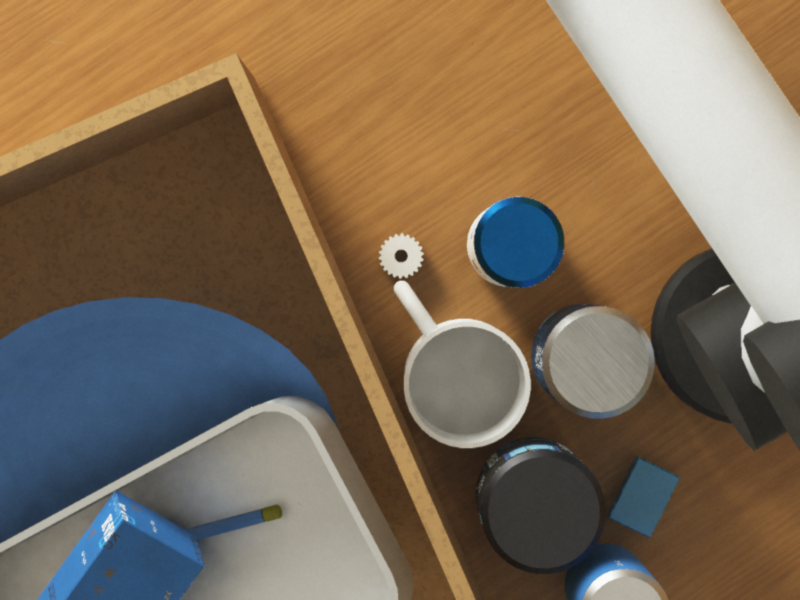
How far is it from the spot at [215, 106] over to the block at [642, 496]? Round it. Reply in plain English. Somewhere around 0.4 meters.
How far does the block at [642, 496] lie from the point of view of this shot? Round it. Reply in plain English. Approximately 1.5 meters.
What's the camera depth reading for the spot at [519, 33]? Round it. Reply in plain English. Estimated at 1.5 meters.
